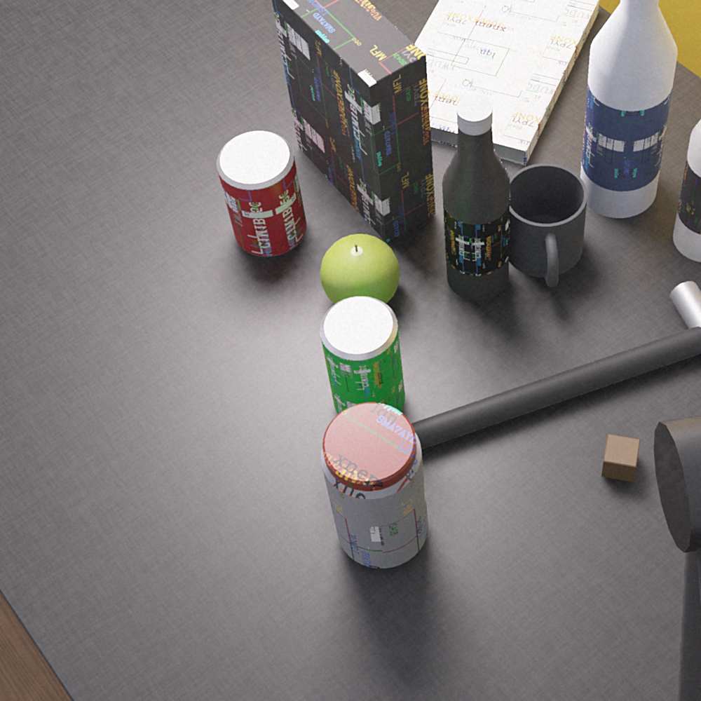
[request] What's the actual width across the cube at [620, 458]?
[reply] 28 mm
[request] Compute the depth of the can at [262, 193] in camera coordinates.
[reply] 1233 mm
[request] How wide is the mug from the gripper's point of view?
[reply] 70 mm
